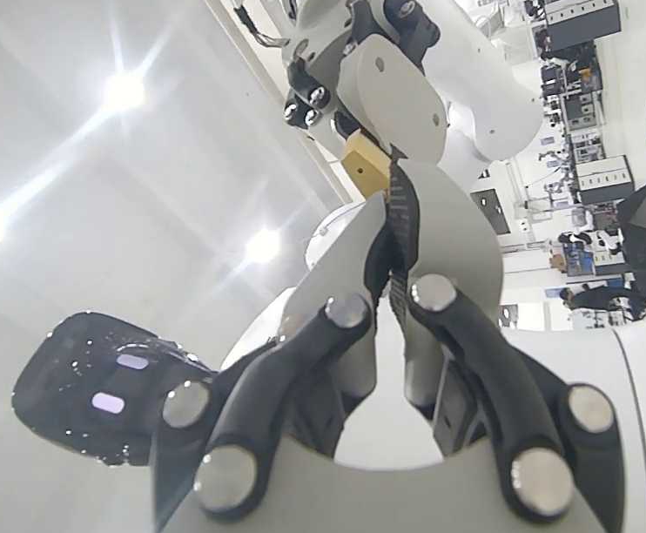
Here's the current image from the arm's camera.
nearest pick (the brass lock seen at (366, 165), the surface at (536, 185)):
the brass lock seen at (366, 165)
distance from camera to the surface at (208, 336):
4.26 metres
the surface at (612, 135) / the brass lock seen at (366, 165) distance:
5.68 metres
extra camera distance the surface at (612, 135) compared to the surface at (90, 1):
1.03 metres
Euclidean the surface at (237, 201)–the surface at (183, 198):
0.52 metres
